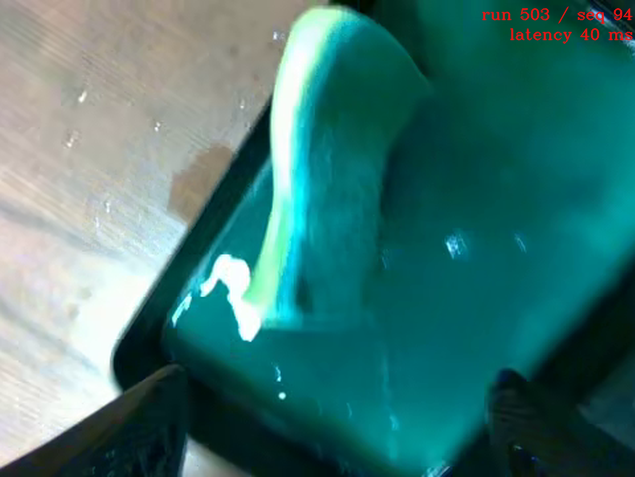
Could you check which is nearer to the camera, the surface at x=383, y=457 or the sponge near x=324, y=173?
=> sponge near x=324, y=173
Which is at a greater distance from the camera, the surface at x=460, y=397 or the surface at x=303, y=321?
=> surface at x=460, y=397
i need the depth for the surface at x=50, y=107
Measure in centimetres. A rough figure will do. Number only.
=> 22
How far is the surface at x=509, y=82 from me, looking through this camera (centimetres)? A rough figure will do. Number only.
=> 19
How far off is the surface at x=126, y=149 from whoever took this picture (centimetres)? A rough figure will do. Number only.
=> 22
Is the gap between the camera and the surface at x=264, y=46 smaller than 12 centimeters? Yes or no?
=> no
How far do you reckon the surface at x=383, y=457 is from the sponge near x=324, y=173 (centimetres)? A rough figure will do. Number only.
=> 17
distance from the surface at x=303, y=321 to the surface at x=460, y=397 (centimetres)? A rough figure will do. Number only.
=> 12
